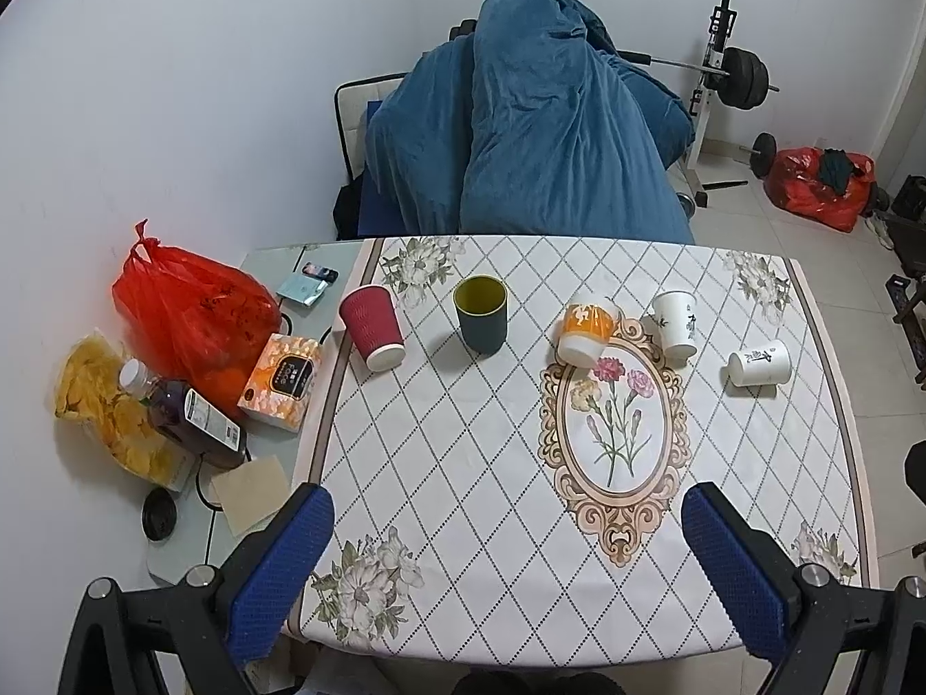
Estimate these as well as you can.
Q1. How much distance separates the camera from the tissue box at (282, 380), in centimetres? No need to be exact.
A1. Approximately 55 centimetres.

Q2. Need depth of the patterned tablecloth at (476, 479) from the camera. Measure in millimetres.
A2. Approximately 530 millimetres.

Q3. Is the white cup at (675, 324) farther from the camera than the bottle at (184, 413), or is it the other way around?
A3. The white cup.

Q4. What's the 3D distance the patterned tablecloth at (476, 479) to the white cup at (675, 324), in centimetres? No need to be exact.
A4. Approximately 35 centimetres.

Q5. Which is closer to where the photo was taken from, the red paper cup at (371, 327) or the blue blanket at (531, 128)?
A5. The red paper cup.

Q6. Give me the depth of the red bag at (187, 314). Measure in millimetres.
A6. Approximately 478 millimetres.

